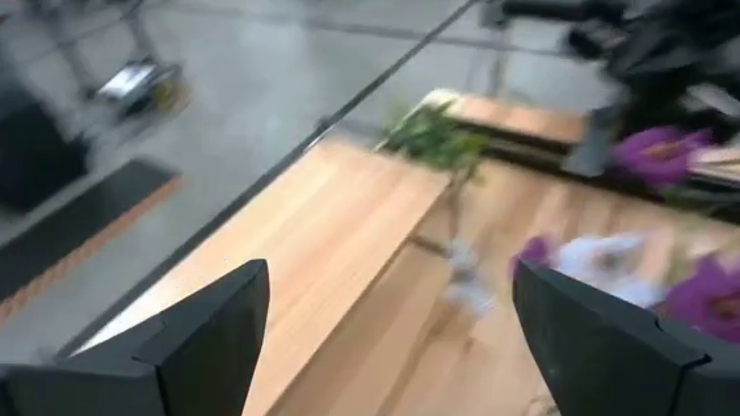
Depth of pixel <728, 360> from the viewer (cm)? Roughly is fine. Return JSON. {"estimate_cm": 6}
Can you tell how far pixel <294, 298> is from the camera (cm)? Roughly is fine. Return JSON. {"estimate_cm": 46}
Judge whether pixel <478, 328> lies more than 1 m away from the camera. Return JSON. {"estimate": false}
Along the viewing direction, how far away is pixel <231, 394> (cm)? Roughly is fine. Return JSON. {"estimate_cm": 8}
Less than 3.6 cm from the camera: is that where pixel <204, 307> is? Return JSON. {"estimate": false}
